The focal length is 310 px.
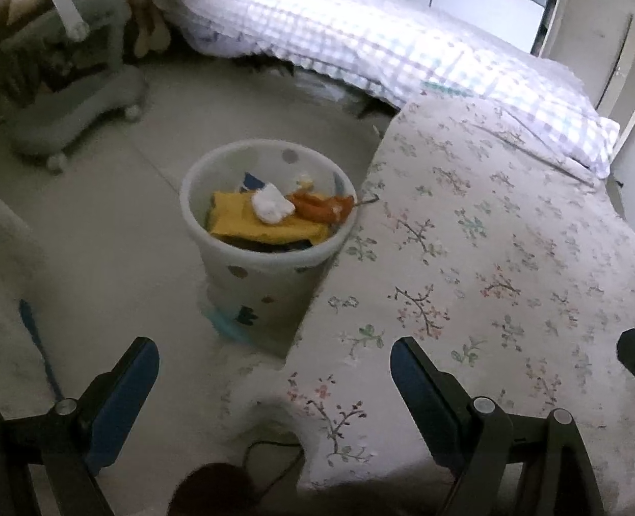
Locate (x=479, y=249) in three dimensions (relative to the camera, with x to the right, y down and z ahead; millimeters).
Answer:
(175, -8, 305)

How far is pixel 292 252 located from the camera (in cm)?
27.3

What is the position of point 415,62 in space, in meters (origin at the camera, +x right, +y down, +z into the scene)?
(0.232, -0.430, 0.579)

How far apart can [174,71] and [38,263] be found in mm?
1139

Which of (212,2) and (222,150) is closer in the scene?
(222,150)

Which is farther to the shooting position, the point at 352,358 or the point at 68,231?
the point at 68,231

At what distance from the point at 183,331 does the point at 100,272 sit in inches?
9.38

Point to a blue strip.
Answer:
[36,339]

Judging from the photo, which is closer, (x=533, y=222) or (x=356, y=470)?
(x=356, y=470)

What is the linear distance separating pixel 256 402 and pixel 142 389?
0.537ft

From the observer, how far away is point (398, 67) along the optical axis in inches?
23.70

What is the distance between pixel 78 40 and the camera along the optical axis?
1.646 feet

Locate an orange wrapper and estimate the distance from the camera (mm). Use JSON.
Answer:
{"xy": [319, 207], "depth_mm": 308}

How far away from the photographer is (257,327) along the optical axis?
40.9 cm

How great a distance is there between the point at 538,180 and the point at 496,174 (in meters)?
0.123

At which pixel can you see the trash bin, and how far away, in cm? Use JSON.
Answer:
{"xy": [230, 166], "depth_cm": 36.4}

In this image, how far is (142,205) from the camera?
666 mm

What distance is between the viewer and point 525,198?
391 mm

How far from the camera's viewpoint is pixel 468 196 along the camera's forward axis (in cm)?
35.6

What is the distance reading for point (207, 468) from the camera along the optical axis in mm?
368

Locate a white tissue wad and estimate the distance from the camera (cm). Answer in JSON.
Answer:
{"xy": [271, 207], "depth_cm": 28.8}
